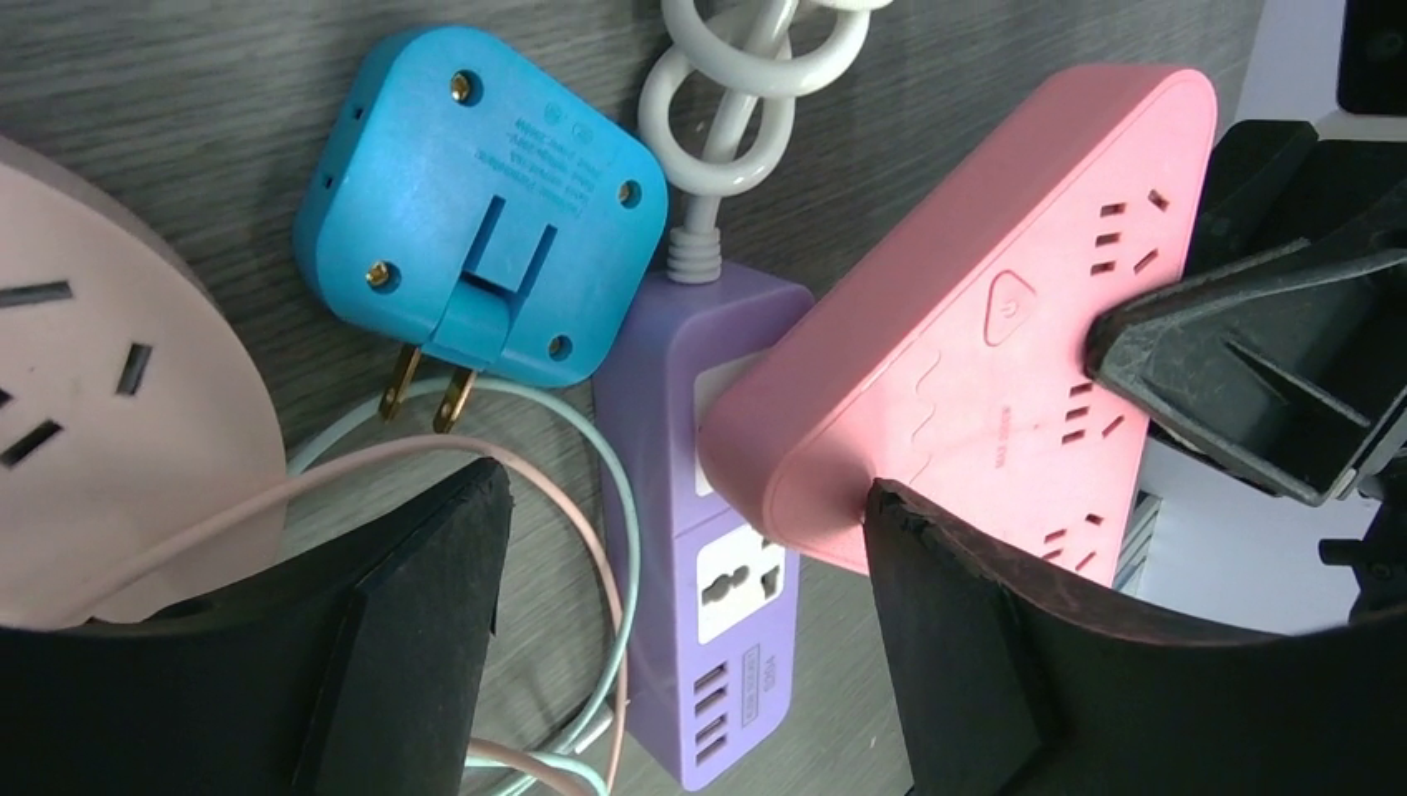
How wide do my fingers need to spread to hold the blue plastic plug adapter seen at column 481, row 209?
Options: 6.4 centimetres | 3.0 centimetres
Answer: 6.4 centimetres
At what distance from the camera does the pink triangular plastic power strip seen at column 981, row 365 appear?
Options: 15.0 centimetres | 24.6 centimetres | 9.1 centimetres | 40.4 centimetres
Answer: 15.0 centimetres
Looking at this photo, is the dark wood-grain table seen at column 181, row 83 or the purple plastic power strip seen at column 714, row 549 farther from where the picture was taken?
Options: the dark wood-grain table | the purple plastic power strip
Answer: the purple plastic power strip
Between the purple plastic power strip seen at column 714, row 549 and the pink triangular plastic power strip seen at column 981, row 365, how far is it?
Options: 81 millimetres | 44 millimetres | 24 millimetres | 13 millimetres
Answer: 81 millimetres
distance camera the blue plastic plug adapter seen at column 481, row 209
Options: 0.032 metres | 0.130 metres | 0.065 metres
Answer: 0.130 metres
